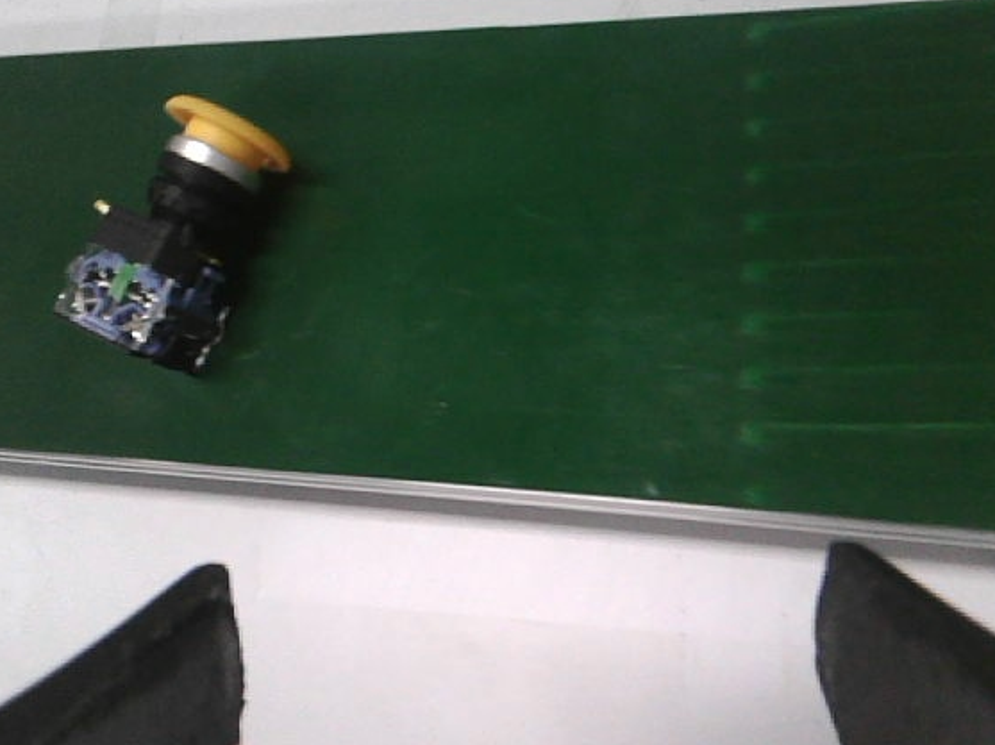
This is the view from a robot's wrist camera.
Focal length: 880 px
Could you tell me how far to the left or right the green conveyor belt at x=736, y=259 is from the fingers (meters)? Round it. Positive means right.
+0.06
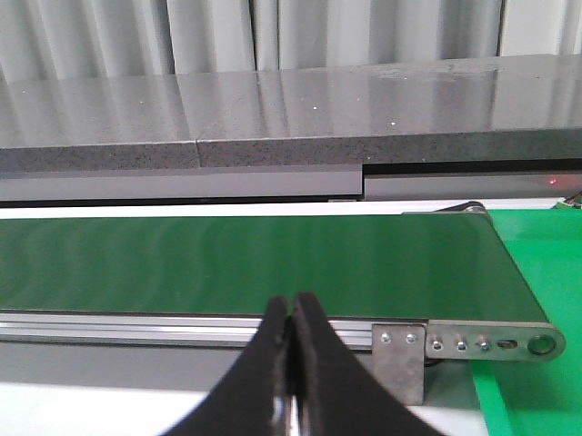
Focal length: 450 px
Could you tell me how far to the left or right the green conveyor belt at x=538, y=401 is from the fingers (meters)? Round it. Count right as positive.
+0.17
